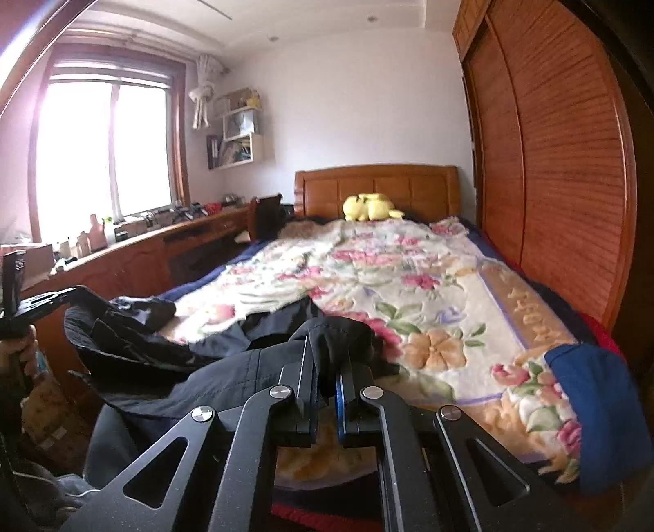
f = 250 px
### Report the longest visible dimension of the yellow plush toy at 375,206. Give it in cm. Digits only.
40.1

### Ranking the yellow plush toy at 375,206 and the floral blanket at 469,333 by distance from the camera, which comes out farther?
yellow plush toy

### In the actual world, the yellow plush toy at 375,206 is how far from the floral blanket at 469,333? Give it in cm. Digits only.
145.2

